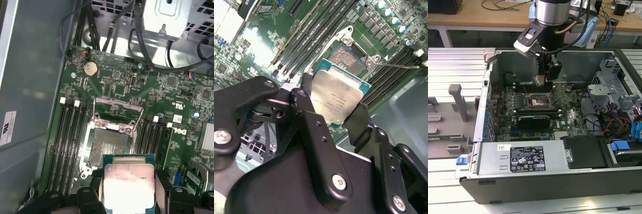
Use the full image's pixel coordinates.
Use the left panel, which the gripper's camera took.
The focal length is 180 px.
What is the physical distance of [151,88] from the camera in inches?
10.56

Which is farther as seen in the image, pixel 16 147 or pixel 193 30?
pixel 193 30

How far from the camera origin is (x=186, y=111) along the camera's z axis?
0.266m

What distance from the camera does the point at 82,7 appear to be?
0.255m

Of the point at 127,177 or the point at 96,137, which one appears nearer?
the point at 127,177

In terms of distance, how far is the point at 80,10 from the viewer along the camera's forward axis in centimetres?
28.5

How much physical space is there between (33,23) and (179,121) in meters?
0.228

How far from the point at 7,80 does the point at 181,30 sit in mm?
175

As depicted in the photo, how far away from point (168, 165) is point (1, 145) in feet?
0.737

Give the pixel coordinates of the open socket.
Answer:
(109,147)

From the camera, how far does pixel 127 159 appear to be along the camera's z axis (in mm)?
147

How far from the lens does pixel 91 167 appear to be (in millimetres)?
270

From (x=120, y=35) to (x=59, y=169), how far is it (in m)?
0.232

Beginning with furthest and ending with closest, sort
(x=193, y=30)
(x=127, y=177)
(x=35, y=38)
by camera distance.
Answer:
1. (x=193, y=30)
2. (x=35, y=38)
3. (x=127, y=177)

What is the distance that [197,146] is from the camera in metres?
0.265

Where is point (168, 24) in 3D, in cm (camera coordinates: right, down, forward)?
(6.6, -8.9, 18.4)

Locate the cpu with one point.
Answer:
(128,183)

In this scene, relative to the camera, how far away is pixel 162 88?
267mm

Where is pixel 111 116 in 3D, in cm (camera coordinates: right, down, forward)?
(0.7, 1.4, 27.1)

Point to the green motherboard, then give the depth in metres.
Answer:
(177, 94), 0.267 metres
